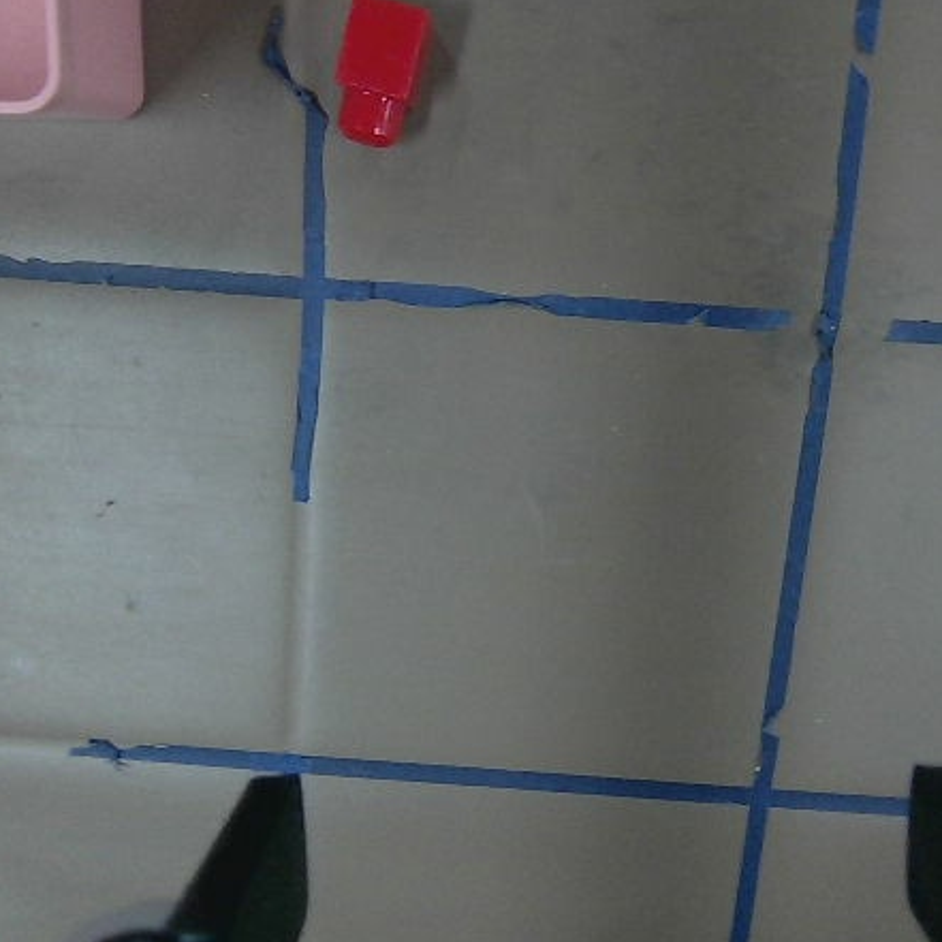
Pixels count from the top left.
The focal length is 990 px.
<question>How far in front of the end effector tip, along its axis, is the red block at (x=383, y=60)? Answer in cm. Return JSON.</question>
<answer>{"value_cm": 27.0}</answer>
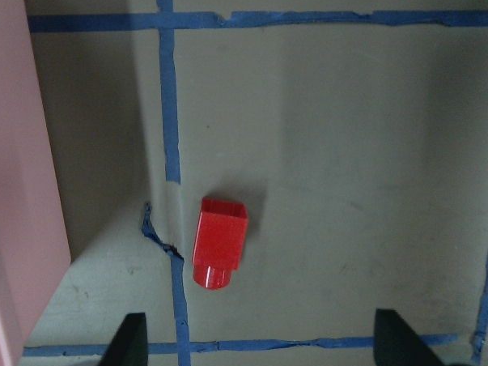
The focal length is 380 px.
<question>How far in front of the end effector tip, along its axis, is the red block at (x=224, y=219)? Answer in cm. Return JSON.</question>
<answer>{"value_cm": 8.1}</answer>
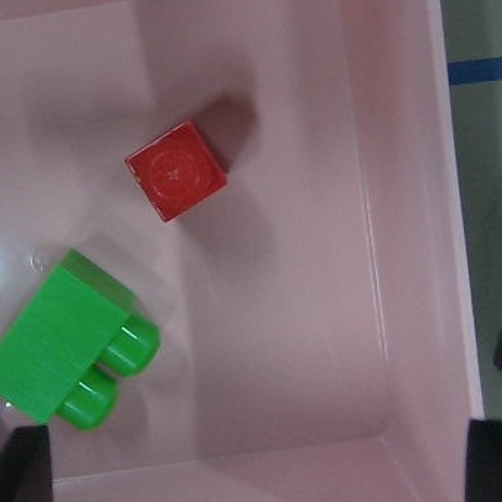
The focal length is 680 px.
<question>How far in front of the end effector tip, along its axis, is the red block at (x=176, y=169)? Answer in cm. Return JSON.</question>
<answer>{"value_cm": 13.0}</answer>
